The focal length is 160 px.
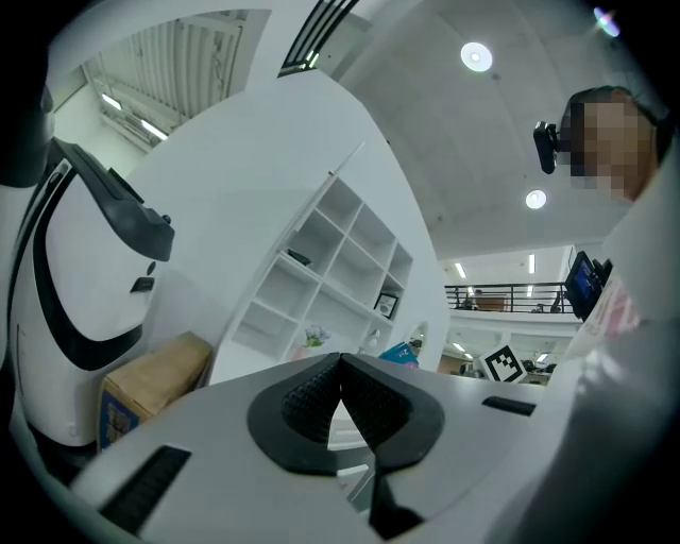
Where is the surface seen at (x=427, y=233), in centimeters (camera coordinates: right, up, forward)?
(124.4, 56.3, 203.8)

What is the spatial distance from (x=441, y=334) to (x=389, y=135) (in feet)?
15.546

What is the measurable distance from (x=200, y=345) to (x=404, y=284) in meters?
1.399

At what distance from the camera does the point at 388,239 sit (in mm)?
1269

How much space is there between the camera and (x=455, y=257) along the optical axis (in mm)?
5015

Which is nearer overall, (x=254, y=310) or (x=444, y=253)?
(x=254, y=310)

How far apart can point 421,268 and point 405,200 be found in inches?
33.90

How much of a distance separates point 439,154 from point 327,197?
166.26 inches

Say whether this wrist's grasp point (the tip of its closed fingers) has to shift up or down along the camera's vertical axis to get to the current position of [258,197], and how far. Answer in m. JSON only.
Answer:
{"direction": "up", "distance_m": 0.548}

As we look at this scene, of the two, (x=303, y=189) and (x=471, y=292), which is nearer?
(x=303, y=189)

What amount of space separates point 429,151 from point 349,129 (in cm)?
333.5

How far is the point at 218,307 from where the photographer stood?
76.6cm

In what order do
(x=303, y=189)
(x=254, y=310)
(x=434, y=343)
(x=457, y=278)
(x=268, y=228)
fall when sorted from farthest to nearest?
(x=457, y=278), (x=434, y=343), (x=303, y=189), (x=268, y=228), (x=254, y=310)

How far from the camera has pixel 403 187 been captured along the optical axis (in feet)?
5.923

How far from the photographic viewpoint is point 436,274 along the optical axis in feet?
6.830

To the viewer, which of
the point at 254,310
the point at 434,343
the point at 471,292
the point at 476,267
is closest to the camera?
the point at 254,310

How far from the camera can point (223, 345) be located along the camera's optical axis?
1.875 feet

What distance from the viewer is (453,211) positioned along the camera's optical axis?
13.352 ft

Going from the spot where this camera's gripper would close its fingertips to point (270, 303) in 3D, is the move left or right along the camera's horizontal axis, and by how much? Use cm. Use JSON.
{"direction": "left", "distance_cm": 41.1}

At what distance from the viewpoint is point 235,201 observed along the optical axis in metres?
0.842

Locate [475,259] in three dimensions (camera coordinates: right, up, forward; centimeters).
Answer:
(458.6, 46.1, 441.9)

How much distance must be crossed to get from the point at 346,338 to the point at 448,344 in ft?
17.958

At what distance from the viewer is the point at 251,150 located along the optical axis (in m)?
0.889

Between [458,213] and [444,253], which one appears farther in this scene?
[444,253]

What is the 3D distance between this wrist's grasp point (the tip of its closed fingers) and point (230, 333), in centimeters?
72.7

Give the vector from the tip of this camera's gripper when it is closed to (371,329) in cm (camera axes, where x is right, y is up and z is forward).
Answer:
(26.6, -41.6, 116.9)

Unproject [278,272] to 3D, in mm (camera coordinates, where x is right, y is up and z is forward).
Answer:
(-362, 6, 946)
